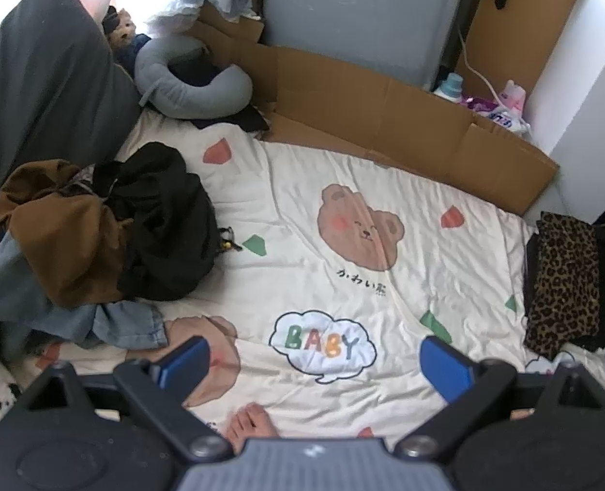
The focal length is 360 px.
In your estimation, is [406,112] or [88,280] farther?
[406,112]

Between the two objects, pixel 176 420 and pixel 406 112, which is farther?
pixel 406 112

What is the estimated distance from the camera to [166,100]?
709 mm

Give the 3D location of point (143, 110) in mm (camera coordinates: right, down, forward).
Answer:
(-384, -325, 757)

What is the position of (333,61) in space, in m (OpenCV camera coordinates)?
(0.069, -0.429, 0.753)

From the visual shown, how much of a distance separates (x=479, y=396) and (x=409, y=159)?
0.874 m

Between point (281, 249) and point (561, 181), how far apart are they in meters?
0.706

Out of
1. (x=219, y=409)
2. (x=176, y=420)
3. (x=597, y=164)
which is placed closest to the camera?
(x=176, y=420)

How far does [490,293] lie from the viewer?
0.653 metres

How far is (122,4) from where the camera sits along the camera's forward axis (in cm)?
67.0

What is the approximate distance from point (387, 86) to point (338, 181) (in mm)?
256

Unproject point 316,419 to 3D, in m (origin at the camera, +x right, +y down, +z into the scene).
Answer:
(0.020, 0.267, 0.504)

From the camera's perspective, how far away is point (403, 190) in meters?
0.780

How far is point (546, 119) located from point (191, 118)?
90.0cm

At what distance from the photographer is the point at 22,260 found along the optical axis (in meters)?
0.415

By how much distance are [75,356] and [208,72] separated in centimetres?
70.5

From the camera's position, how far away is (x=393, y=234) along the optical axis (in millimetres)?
709

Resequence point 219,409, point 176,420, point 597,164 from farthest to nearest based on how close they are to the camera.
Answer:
point 597,164 > point 219,409 > point 176,420

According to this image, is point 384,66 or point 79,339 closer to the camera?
point 79,339

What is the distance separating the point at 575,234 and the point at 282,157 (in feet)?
2.405

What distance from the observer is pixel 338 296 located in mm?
623

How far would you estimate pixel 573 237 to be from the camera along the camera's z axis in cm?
67.8

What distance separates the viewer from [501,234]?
2.385 feet
